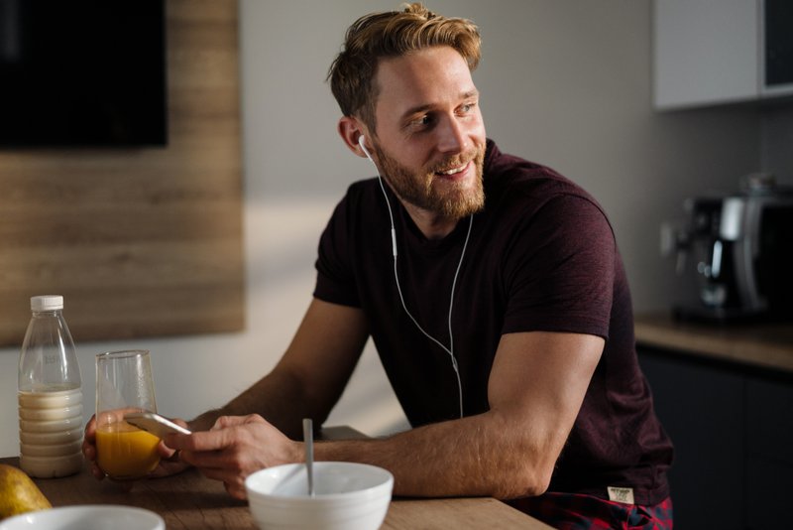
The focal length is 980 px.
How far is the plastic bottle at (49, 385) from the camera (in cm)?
136.8
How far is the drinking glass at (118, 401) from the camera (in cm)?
128.6
